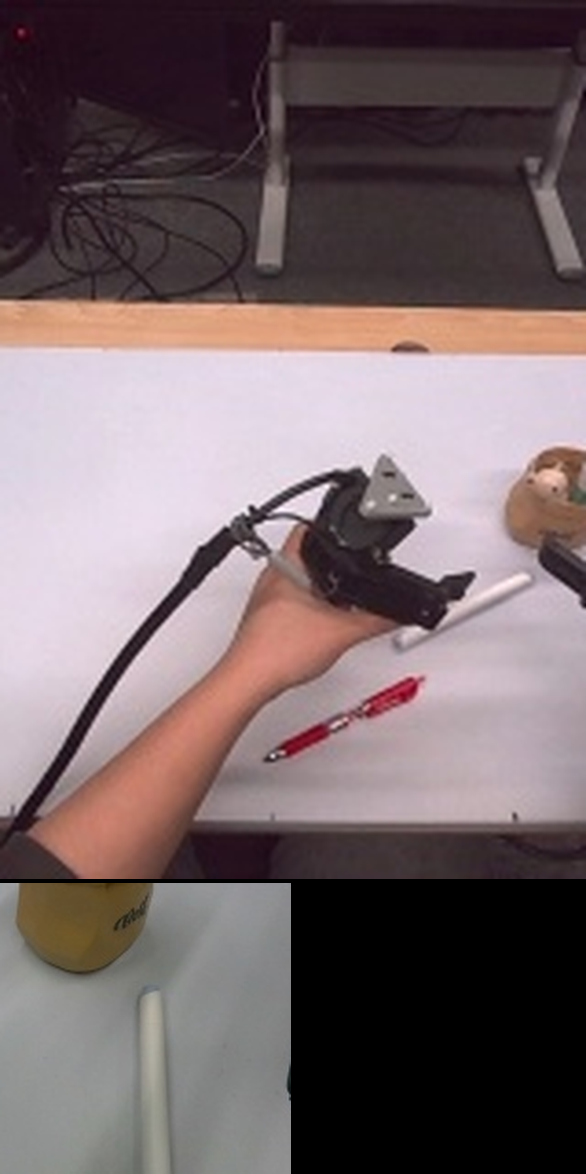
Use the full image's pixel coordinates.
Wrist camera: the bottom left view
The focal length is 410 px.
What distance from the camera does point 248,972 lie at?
0.27m

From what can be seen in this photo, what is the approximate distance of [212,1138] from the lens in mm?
196

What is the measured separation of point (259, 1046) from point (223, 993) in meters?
0.04

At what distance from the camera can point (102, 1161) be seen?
0.591ft

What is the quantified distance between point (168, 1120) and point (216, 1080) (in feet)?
0.11

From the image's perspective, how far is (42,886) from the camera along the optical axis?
0.21 meters

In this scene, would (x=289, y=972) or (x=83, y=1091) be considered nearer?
(x=83, y=1091)

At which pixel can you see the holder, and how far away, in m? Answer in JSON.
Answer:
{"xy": [88, 900], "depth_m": 0.207}

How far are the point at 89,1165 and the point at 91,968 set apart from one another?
0.375ft

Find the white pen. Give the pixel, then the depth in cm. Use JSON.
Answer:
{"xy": [155, 1127], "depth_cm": 19.2}

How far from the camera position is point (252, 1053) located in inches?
9.01

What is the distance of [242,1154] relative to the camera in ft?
0.64

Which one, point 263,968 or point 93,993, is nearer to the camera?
point 93,993

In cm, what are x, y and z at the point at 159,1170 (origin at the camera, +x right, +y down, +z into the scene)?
(0.6, 6.3, 18.0)

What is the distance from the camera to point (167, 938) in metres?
0.28

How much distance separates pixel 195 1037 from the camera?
0.23 meters

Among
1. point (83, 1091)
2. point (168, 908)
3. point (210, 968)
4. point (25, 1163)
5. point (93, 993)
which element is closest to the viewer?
point (25, 1163)

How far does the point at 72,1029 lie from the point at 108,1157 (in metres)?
0.07

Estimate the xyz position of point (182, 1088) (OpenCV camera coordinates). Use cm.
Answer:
(1.8, 3.0, 21.0)
